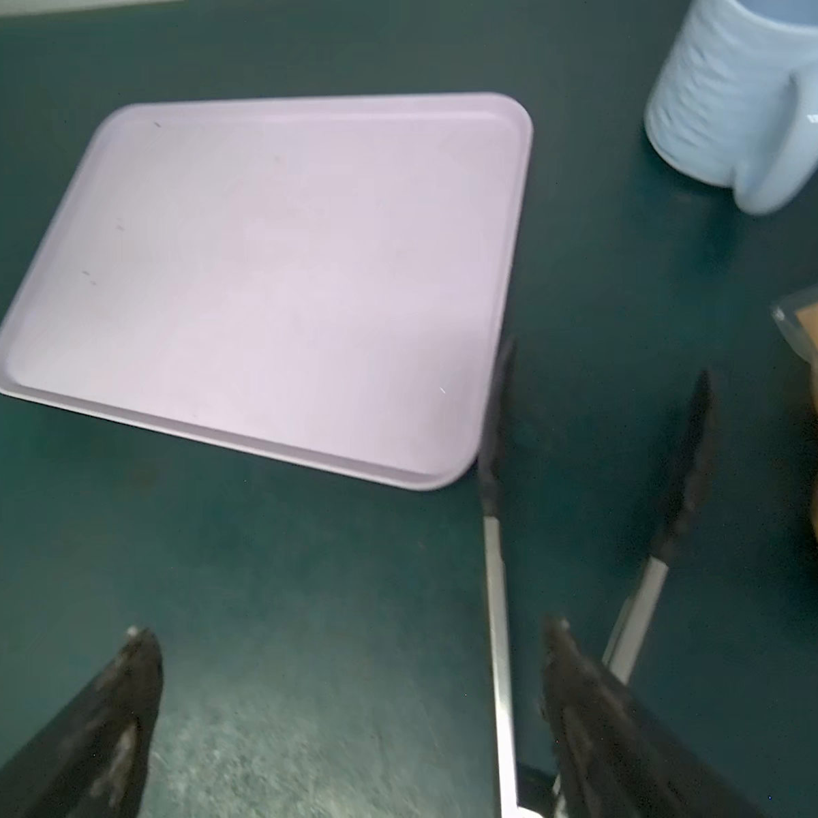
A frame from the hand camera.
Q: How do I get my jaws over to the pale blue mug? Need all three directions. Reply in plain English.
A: Estimate: 8.3 inches to the right, 4.8 inches up and 8.4 inches forward.
